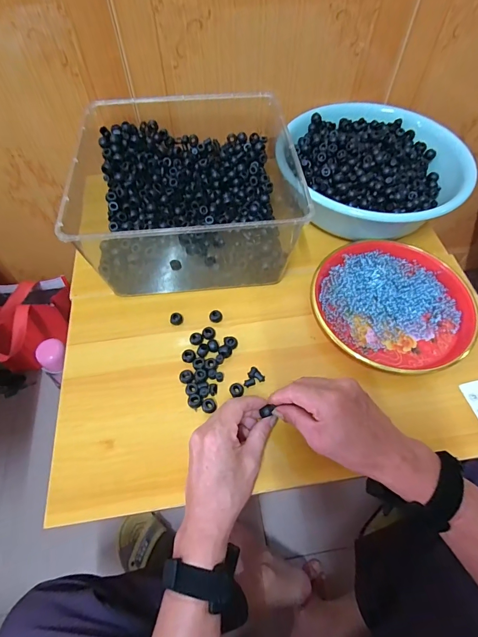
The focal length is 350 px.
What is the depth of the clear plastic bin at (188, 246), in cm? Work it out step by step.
Opposite edges: (60, 200), (310, 200)
Real size ≈ 37.9 cm
Apparent size = 310 - 60 = 250 px
Depth = focal length * real size / apparent size = 350 * 37.9 / 250 = 53.1 cm
